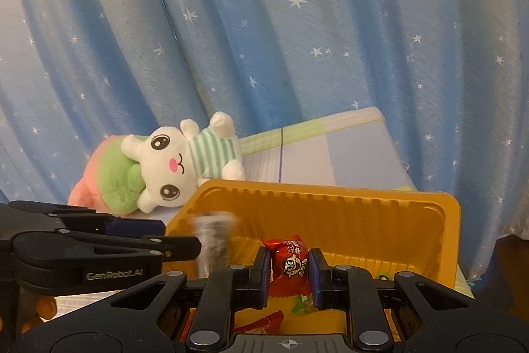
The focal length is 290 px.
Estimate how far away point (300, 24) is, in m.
0.463
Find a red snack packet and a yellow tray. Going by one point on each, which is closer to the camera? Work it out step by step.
Red snack packet: pixel (288, 276), depth ≈ 13.4 cm
Yellow tray: pixel (389, 232), depth ≈ 23.3 cm
Depths: 13.4 < 23.3
Closer: red snack packet
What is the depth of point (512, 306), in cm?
73.7
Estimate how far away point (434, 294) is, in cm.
7.7
